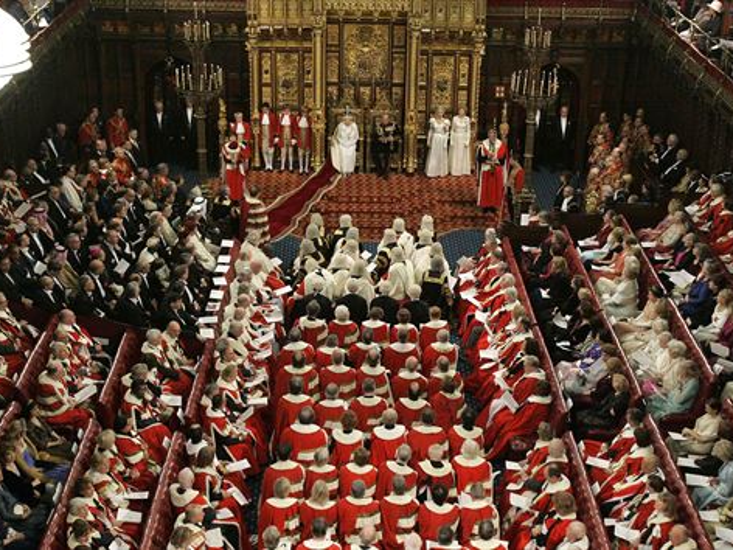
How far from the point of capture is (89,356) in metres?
17.4

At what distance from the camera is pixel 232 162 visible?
25.5 metres

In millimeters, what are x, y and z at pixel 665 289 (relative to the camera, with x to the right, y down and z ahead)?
(4708, 232, 19503)

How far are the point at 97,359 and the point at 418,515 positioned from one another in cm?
564

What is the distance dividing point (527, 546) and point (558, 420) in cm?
239

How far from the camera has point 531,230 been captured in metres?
22.1

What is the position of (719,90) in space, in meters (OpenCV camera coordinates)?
(6.47, -3.37, 22.64)

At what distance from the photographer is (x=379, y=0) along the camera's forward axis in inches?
1066

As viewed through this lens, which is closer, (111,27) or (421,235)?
(421,235)

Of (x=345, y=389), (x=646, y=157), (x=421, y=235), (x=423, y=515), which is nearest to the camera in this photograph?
(x=423, y=515)

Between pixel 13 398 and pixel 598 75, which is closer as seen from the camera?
pixel 13 398

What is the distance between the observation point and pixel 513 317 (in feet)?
60.8

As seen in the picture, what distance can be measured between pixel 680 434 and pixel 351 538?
462 cm

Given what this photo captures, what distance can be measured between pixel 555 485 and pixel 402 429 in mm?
2122

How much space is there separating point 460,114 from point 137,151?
23.0ft

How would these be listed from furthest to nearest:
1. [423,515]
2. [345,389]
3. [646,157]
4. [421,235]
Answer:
[646,157], [421,235], [345,389], [423,515]

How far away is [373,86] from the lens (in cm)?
2776

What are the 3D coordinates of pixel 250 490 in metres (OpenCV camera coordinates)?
(-1.52, 2.82, 16.38)

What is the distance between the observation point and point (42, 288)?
18.3 metres

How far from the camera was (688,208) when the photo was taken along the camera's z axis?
22.4m

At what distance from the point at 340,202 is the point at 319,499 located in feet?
41.2

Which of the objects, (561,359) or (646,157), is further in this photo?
(646,157)

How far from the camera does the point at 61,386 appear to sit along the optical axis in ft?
52.6
